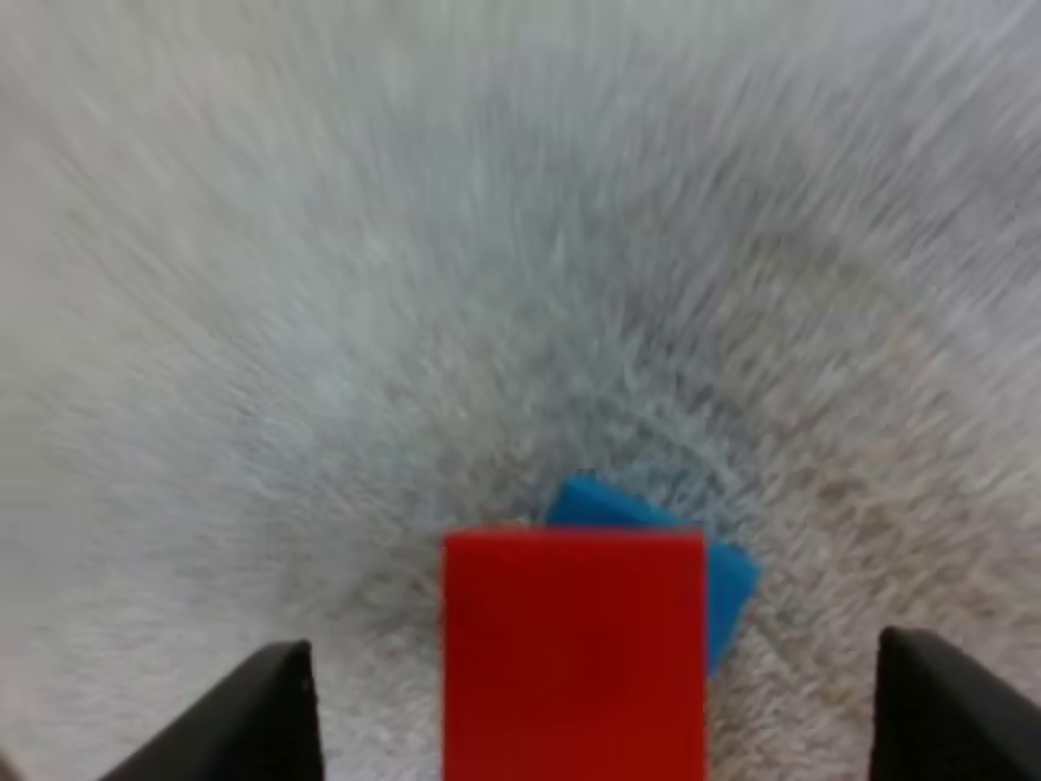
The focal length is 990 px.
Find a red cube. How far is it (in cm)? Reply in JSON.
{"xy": [576, 627], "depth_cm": 13.7}
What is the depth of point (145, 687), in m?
0.231
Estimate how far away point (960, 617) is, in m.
0.206
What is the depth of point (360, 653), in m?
0.224
